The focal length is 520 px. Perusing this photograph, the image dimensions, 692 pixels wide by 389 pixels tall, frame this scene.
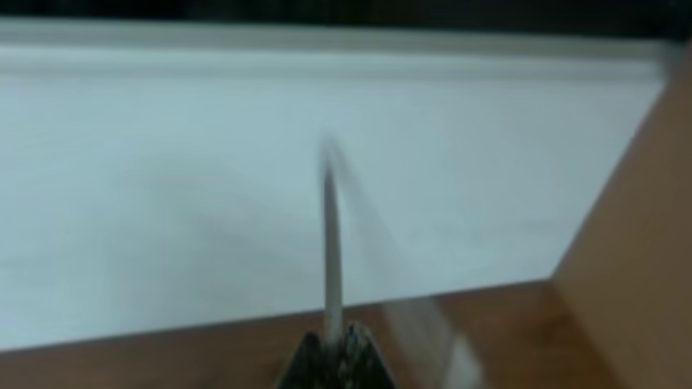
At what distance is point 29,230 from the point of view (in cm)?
48.4

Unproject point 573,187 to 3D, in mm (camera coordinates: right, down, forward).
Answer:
(310, -10, 724)

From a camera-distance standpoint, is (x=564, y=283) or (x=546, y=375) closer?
(x=546, y=375)

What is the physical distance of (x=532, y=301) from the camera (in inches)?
32.34

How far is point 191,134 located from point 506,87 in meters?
0.334

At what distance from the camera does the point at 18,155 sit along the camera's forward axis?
43.4 centimetres

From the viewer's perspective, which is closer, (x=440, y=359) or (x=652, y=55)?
(x=652, y=55)

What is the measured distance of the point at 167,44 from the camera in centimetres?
43.6

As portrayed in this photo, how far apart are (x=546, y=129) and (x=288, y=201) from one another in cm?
32.0

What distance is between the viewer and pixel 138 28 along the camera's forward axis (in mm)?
442

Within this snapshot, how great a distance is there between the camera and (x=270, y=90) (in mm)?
478

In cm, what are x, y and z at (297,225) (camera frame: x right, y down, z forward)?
(-5.6, 3.6, 60.0)

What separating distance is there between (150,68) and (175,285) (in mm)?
272

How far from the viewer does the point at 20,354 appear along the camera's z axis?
584mm

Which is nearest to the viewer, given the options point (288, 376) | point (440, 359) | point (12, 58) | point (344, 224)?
point (288, 376)

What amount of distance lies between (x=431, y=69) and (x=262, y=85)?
171 mm

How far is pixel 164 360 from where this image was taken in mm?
617

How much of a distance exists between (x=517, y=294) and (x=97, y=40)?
684mm

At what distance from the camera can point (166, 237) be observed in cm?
54.7

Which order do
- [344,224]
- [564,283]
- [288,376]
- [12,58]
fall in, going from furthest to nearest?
[564,283], [344,224], [12,58], [288,376]

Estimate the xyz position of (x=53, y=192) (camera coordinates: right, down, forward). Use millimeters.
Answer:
(-270, -2, 467)

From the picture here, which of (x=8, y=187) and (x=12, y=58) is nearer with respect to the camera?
(x=12, y=58)

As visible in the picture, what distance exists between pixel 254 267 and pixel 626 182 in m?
0.497
